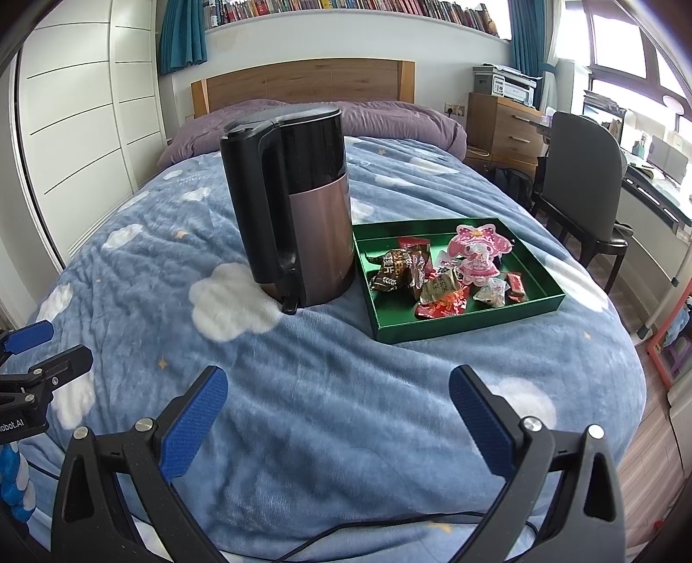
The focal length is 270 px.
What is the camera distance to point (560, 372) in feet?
0.755

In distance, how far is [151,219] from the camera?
57.7 centimetres

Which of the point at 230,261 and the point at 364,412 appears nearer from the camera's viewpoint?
the point at 364,412

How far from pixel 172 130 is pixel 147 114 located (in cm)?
33.3

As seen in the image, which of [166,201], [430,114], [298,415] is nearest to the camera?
[298,415]

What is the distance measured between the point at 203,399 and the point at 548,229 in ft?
6.390

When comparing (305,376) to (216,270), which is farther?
(216,270)

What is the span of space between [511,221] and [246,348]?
555 millimetres

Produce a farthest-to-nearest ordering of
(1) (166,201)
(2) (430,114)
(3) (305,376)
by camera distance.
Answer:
1. (2) (430,114)
2. (1) (166,201)
3. (3) (305,376)

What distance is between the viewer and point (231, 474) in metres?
0.191

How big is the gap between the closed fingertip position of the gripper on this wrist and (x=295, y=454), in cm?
13.4

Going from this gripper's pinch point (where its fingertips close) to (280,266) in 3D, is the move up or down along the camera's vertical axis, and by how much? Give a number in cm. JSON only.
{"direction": "up", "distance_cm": 6.0}

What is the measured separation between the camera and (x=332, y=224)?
0.294 m

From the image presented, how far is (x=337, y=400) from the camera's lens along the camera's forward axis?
9.42 inches

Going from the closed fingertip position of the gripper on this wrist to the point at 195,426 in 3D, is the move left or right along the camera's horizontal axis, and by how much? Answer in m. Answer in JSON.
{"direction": "left", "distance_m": 0.049}

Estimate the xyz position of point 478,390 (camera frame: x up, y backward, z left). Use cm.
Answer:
(-3.6, -8.1, -5.0)

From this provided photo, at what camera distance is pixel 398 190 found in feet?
1.960

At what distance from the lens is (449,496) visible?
159 millimetres

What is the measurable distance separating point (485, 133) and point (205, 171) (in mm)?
1707

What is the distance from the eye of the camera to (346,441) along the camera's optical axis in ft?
0.677

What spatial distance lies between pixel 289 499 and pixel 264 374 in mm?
133

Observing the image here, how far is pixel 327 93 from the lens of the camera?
1413 millimetres

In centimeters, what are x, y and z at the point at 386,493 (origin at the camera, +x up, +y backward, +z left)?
(-16.6, -16.9, -4.0)

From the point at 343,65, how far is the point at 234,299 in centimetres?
176.0

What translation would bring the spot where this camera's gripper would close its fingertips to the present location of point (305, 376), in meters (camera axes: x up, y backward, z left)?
(-0.054, -0.137, 0.035)

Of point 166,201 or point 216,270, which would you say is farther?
point 166,201

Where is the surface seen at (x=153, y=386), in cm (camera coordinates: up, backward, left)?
(-11.7, -25.2, 22.4)
